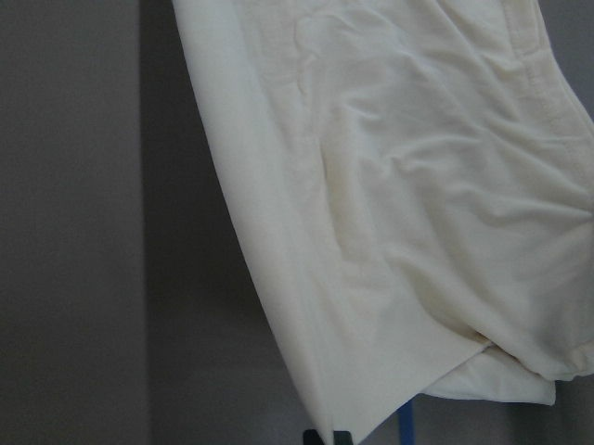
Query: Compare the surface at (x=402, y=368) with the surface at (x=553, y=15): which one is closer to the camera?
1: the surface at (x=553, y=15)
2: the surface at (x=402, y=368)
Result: 2
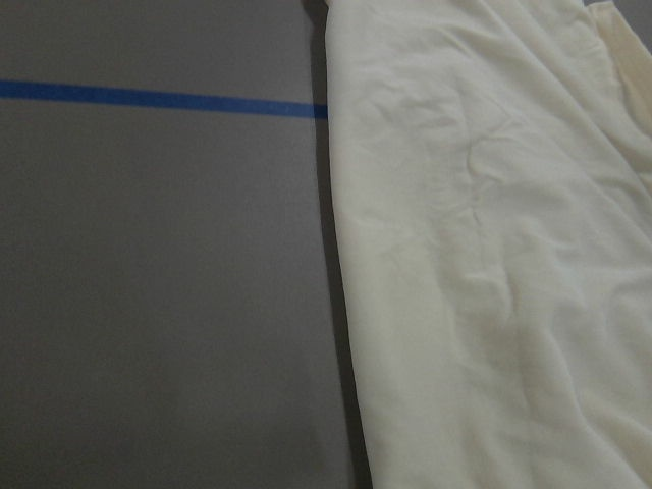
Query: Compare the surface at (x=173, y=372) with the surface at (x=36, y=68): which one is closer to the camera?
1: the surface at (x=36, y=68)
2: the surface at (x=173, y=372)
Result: 2
